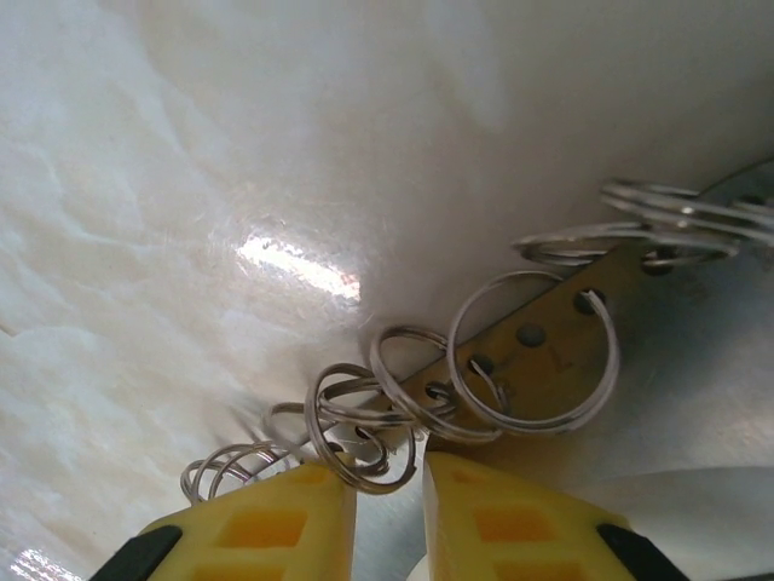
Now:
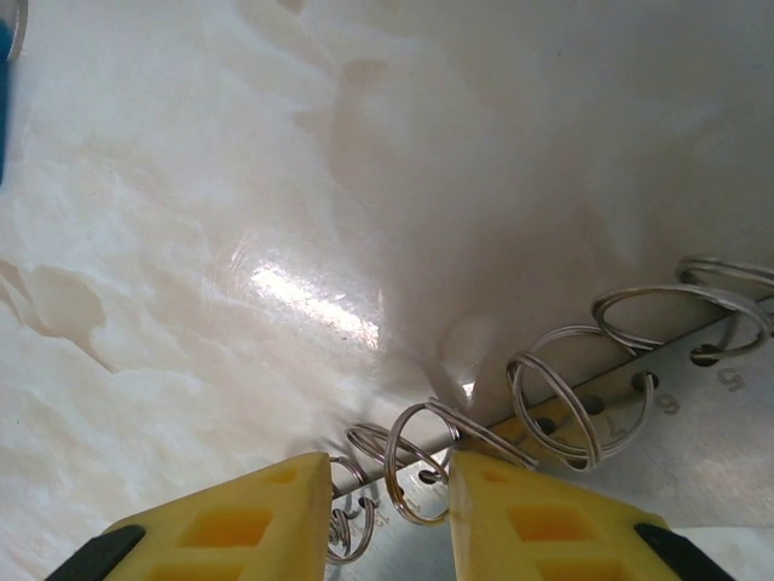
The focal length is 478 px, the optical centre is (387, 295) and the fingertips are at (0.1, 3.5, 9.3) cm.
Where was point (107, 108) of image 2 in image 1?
out of view
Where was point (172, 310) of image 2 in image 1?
[44, 257]
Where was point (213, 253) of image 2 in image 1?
[63, 183]
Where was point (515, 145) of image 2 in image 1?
out of view
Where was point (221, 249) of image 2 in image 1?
[71, 178]
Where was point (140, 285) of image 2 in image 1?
[7, 232]
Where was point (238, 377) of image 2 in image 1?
[126, 324]
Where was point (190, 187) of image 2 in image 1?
[19, 107]
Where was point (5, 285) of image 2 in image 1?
out of view
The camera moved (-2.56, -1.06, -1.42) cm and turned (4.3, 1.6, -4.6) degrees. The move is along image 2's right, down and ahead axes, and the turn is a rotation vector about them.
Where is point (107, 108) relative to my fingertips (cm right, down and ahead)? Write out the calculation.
Match in image 1: out of view, so can't triangulate
Depth ≈ 10.2 cm
Right of the camera ≈ -6.1 cm
Down from the camera ≈ -4.1 cm
Offset = (right, down, depth) - fingertips = (-6.1, -4.1, 10.2) - (0.1, 3.5, 9.3) = (-6.2, -7.6, 0.9) cm
Would closing now pinch that exact spot? no
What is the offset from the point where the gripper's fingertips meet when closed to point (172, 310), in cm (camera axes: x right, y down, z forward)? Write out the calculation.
Match in image 1: (44, 257)
Lens distortion: small
With the camera's turn undone = (44, 257) rotated by (-4.3, -1.6, 4.6) degrees = (28, 264)
Parallax in x = 28 - 172 = -144 px
Pixels from centre = 28 - 387 = -359 px
Depth = (focal length * move right - pixels from centre * move ahead) / parallax = (478 * (-2.56) - (-359) * (-1.42)) / (-144) = (-1223.68 - 509.78) / (-144) = -1733.46 / (-144) = 12.0 cm
Right of the camera = (x - centre x) * depth / focal length = (172 - 387) * 12.0 / 478 = -5.4 cm
Down from the camera = (y - centre y) * depth / focal length = (310 - 295) * 12.0 / 478 = 0.4 cm
Offset = (right, down, depth) - fingertips = (-5.4, 0.4, 12.0) - (0.1, 3.5, 9.3) = (-5.5, -3.1, 2.7) cm
Would closing now pinch that exact spot? no
